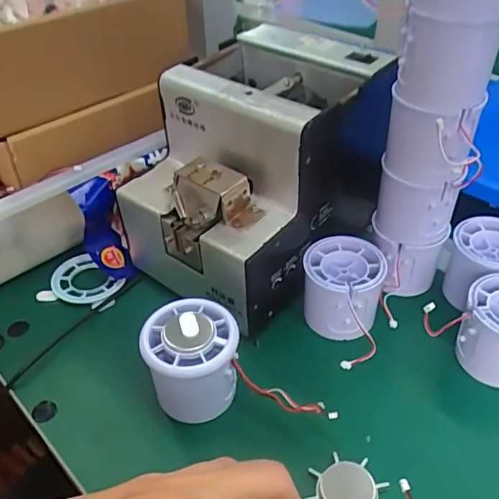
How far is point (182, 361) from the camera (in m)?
0.298
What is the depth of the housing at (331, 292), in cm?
37.5
